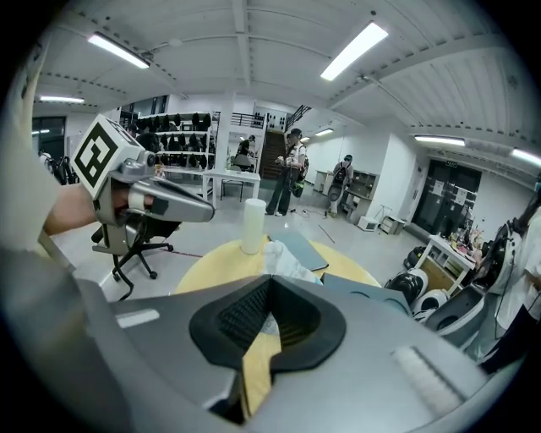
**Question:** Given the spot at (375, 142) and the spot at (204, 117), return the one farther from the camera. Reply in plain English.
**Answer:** Of the spot at (375, 142) and the spot at (204, 117), the more remote from the camera is the spot at (375, 142).

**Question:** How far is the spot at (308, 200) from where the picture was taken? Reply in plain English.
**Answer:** The spot at (308, 200) is at a depth of 3.65 m.

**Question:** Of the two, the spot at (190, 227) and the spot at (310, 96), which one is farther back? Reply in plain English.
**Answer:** When the spot at (190, 227) and the spot at (310, 96) are compared by camera distance, the farther is the spot at (310, 96).

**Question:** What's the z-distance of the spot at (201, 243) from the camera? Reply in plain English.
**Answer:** By my estimate, the spot at (201, 243) is 1.41 m from the camera.

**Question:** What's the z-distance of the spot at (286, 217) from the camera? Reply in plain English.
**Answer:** Seen from the camera, the spot at (286, 217) lies at a depth of 2.59 m.

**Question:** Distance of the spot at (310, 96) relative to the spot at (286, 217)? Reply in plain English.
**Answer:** The spot at (286, 217) and the spot at (310, 96) sit about 3.02 m from each other.

